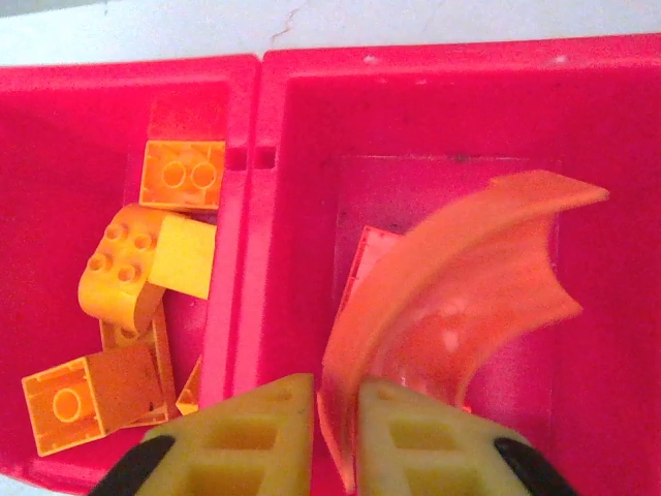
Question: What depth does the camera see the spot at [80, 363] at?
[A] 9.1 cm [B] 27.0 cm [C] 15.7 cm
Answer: [C] 15.7 cm

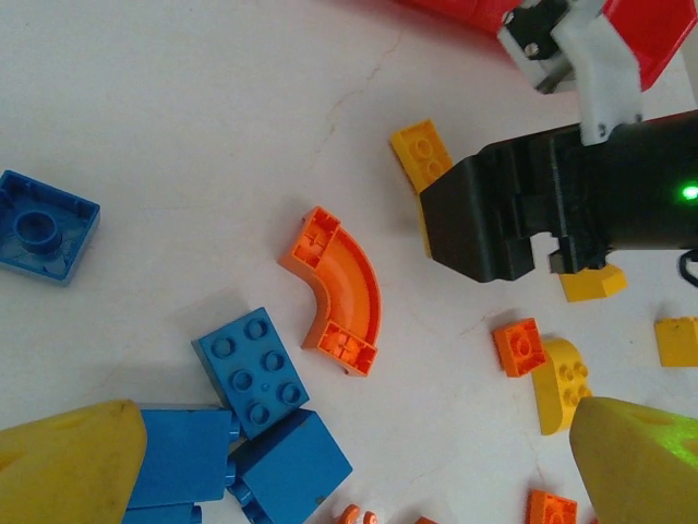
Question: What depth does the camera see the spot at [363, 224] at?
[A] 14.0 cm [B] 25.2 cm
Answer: [B] 25.2 cm

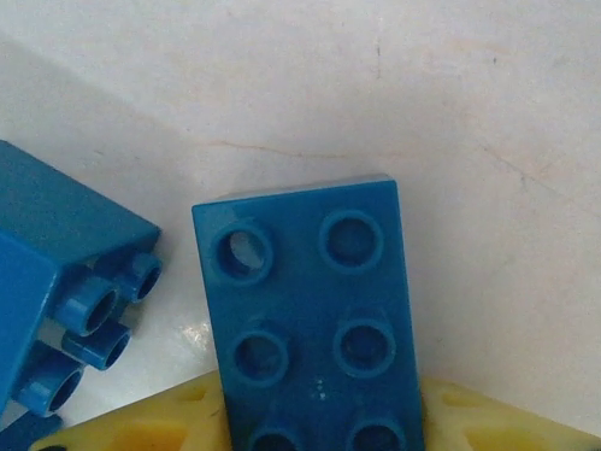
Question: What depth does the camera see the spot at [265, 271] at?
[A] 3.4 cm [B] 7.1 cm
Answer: [B] 7.1 cm

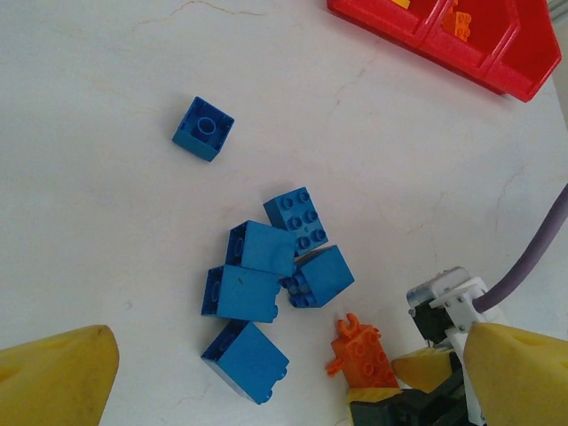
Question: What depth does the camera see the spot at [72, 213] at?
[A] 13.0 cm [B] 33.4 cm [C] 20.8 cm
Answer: [C] 20.8 cm

